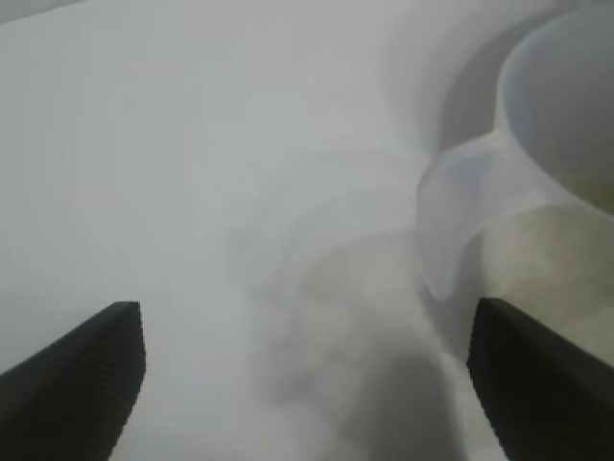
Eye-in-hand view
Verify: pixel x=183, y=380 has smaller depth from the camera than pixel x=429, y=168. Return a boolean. true
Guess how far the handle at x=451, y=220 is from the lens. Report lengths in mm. Estimated at 179 millimeters.
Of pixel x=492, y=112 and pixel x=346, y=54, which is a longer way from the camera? It's pixel x=346, y=54.
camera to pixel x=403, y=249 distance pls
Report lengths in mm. Close to 178 millimeters.
